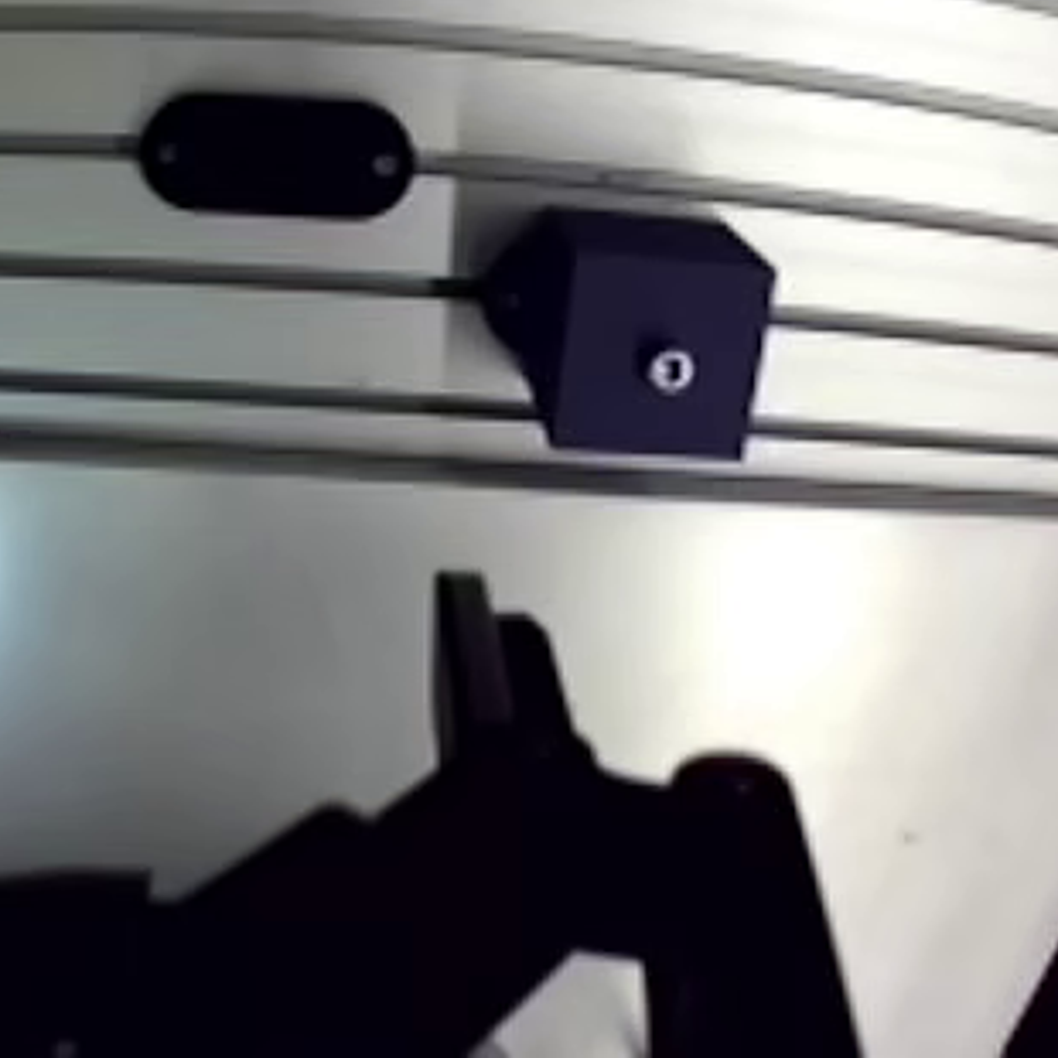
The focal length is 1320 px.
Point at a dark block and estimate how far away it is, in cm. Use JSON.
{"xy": [626, 298], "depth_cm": 44.7}
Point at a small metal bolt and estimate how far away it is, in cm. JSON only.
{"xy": [674, 370], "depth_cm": 45.5}
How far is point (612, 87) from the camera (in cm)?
48.5
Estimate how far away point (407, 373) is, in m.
0.532
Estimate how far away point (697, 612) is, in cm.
57.1
